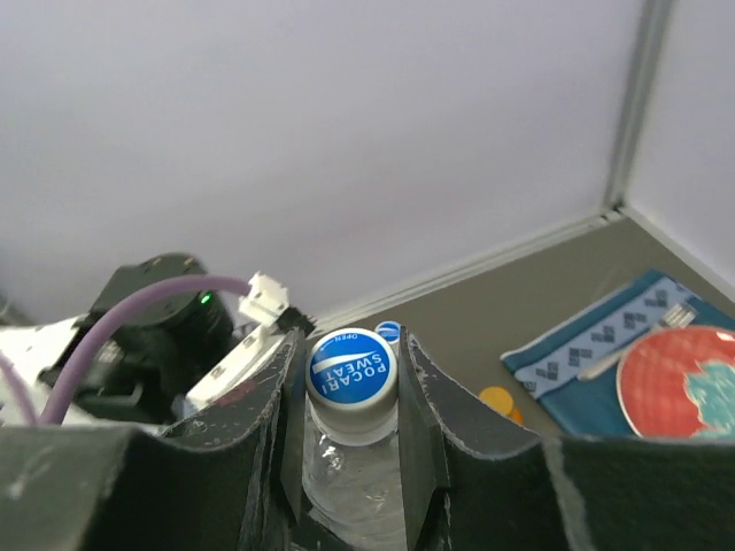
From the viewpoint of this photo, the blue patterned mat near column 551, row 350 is 65.6cm away.
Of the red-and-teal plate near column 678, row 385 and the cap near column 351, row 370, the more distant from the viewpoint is the red-and-teal plate.
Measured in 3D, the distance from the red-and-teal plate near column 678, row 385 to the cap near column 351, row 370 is 61.6cm.
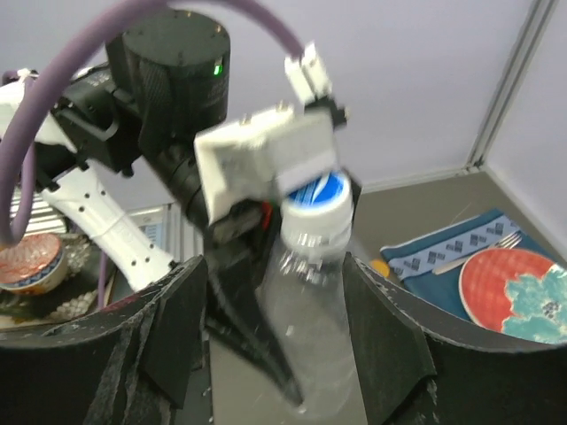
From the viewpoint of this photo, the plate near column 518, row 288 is 62.7cm away.
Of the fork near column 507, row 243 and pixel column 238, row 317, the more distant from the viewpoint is the fork near column 507, row 243.
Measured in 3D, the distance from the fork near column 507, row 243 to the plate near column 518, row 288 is 10.9cm.
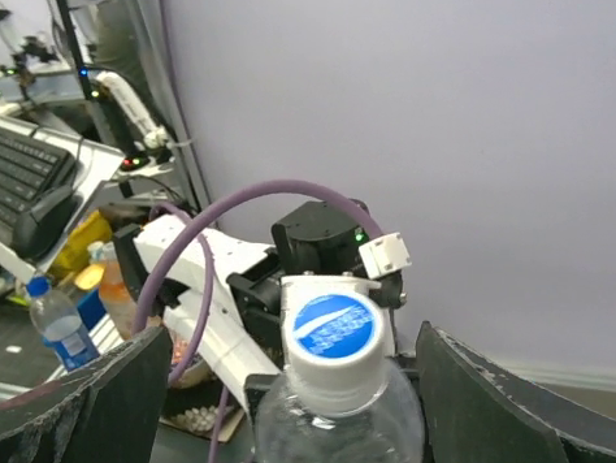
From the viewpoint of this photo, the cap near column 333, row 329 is 15.1cm away.
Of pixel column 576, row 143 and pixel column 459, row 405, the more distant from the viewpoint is pixel column 576, row 143.
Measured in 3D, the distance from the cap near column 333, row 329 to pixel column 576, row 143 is 56.3cm.
